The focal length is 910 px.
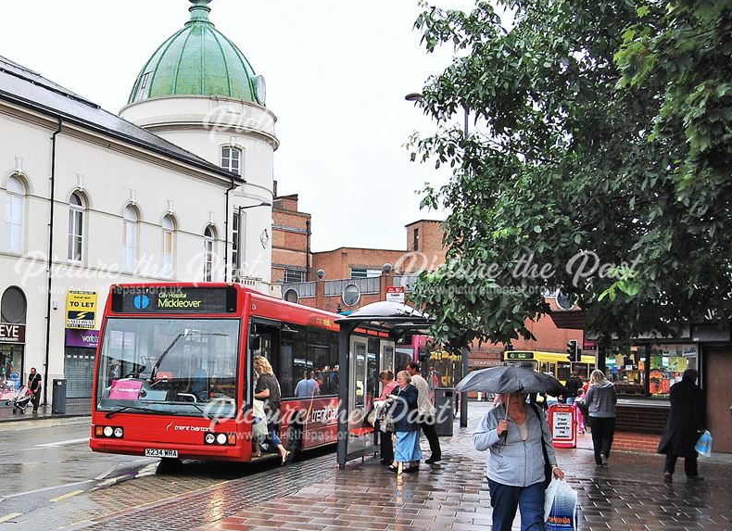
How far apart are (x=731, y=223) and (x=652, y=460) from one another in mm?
8660

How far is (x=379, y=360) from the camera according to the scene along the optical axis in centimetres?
1790

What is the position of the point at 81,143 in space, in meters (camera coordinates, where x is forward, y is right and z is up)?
(34.93, -11.10, 4.77)

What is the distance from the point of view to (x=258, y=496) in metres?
11.1

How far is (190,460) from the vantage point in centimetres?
1547

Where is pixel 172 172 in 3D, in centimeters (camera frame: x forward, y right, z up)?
(4044, -868, 416)

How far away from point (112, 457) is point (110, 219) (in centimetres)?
2197

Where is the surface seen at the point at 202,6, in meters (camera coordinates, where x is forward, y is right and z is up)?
(50.34, -9.13, 14.42)

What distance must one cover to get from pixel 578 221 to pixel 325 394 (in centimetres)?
695

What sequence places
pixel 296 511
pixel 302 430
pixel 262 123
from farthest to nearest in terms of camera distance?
pixel 262 123 → pixel 302 430 → pixel 296 511

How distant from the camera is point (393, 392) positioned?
14.0 m

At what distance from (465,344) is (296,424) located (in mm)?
4424

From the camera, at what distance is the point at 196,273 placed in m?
41.5

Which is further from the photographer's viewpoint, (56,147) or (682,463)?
(56,147)

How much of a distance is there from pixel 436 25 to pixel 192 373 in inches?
248

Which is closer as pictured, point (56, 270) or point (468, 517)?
point (468, 517)

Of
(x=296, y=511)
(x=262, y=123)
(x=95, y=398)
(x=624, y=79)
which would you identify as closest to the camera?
(x=624, y=79)

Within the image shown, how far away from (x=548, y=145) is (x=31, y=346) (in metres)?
24.1

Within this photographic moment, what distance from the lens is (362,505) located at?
10520 millimetres

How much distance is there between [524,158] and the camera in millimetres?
14271

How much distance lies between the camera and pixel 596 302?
11.7 meters

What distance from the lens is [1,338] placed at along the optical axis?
3057 centimetres

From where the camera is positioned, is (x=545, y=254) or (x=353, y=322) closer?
(x=545, y=254)
